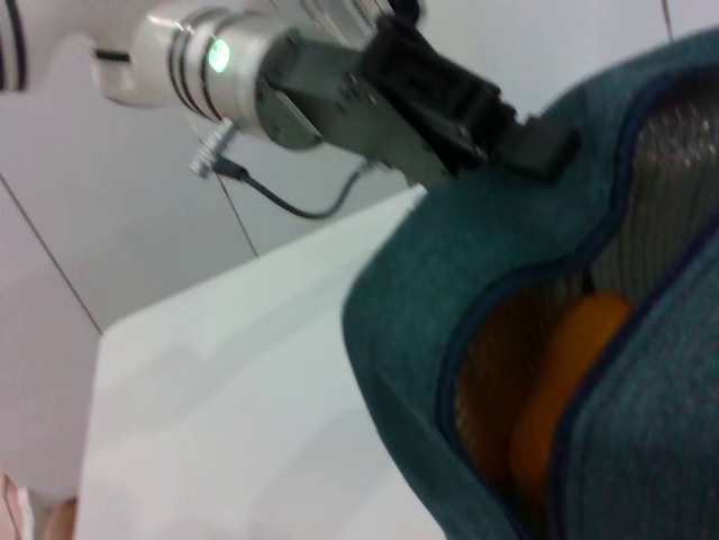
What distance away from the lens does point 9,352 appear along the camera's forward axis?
1506mm

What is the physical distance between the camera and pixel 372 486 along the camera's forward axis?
1.270ft

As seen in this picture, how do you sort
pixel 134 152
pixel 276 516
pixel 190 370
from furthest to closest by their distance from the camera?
pixel 134 152 → pixel 190 370 → pixel 276 516

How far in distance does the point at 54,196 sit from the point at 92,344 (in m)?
0.34

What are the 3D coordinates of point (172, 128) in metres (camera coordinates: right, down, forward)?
(-0.418, -0.308, 1.471)

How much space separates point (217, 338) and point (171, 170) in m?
0.98

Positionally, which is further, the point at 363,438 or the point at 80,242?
the point at 80,242

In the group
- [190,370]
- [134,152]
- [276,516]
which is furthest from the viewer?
[134,152]

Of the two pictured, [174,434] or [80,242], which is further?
[80,242]

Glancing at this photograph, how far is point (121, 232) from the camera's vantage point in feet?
4.95

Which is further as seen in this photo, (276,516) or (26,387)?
(26,387)

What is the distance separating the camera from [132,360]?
615 millimetres

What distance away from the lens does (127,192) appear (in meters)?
1.49

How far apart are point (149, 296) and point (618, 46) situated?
3.973ft

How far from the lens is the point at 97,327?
1.57 metres

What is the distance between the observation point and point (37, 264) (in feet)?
4.84

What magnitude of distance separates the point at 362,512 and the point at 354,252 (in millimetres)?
330

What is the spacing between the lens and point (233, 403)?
0.51 meters

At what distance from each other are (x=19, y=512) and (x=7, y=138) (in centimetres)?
88.4

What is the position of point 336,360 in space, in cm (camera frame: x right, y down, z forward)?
(-2.3, 6.7, 51.3)

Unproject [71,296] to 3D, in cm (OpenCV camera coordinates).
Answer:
(-65.4, 5.4, 151.8)

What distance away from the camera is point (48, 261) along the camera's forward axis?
148.0cm

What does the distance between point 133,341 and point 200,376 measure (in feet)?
0.41
